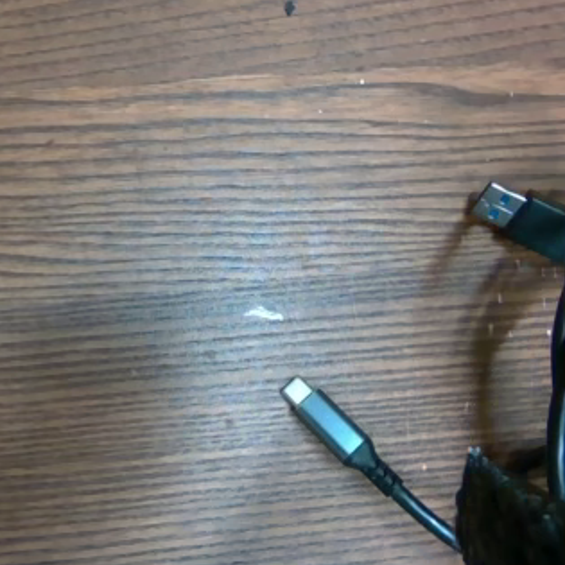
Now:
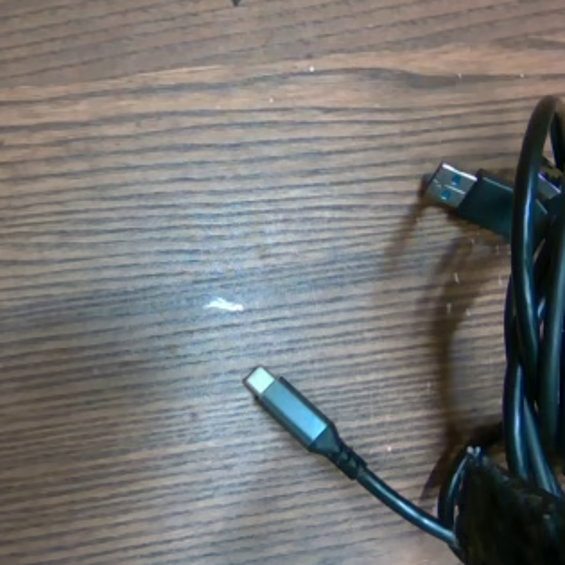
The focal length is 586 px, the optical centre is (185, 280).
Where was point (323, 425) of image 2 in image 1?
[360, 440]
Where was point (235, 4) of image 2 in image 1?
[288, 14]
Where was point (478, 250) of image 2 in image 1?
[522, 271]
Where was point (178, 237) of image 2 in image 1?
[221, 244]
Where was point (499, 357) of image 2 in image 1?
[541, 381]
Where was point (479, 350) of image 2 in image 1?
[520, 373]
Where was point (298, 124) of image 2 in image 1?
[346, 136]
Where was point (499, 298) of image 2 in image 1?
[543, 321]
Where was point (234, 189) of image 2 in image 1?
[279, 198]
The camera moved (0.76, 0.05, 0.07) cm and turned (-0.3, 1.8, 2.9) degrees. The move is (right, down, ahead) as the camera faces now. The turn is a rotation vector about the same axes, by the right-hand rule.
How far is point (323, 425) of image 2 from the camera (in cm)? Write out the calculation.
In image 1: (360, 440)
Lens distortion: small
With the camera's turn undone = (360, 440) rotated by (0.3, -1.8, -2.9) degrees = (348, 427)
Shift in x = 348 - 323 = 25 px
Pixels from centre = 348 - 185 = 163 px
Depth = (focal length * move right - pixels from centre * move ahead) / shift = (586 * 0.76 - 163 * 0.07) / 25 = (445.36 - 11.41) / 25 = 433.95 / 25 = 17.4 cm
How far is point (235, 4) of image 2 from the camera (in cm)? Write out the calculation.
In image 1: (288, 14)
Lens distortion: small
With the camera's turn undone = (288, 14) rotated by (0.3, -1.8, -2.9) degrees = (256, 7)
Shift in x = 256 - 235 = 21 px
Pixels from centre = 256 - 185 = 71 px
Depth = (focal length * move right - pixels from centre * move ahead) / shift = (586 * 0.76 - 71 * 0.07) / 21 = (445.36 - 4.97) / 21 = 440.39 / 21 = 21.0 cm
